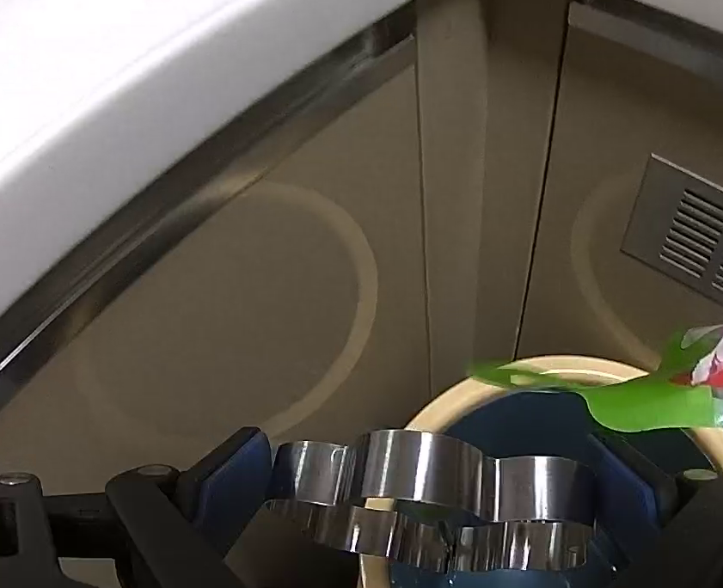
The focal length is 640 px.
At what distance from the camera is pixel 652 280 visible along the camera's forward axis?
38.5cm

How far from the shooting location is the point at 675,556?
70 millimetres

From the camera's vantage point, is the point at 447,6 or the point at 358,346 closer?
the point at 447,6

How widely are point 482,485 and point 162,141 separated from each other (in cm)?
14.0

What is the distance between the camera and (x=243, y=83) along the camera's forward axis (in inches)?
8.11

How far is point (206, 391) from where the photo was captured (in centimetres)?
28.6

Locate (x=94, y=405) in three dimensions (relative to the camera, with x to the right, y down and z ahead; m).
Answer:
(-0.105, 0.043, 0.231)

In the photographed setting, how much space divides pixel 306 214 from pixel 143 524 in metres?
0.217

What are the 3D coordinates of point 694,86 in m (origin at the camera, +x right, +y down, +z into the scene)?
(0.163, -0.104, 0.274)

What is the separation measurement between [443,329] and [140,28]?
0.366 metres

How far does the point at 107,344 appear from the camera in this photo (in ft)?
0.736

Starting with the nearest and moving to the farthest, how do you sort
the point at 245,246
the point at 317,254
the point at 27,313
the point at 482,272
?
the point at 27,313 < the point at 245,246 < the point at 317,254 < the point at 482,272

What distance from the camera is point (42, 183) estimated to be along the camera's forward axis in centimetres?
16.2

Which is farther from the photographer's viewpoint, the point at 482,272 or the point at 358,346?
the point at 482,272

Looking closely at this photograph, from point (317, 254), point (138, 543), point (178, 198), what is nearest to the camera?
point (138, 543)

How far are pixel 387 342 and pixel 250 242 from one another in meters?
0.185

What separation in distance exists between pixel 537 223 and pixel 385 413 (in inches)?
7.40

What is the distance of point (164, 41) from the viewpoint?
0.595ft

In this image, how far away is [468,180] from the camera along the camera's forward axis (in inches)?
16.22

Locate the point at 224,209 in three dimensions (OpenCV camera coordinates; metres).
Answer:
(-0.053, -0.033, 0.243)

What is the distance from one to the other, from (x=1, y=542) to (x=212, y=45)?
15.6cm

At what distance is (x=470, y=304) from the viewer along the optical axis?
0.533 metres

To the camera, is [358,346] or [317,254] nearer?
[317,254]
